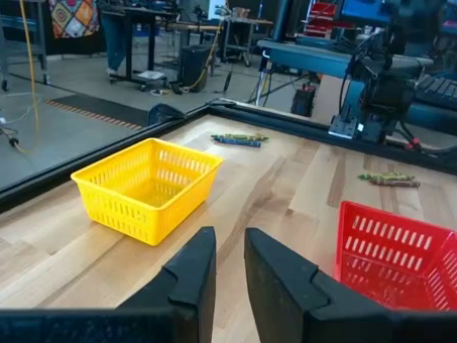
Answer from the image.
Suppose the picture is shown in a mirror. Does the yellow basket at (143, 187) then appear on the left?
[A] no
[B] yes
A
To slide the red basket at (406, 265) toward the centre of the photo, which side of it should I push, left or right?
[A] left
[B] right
B
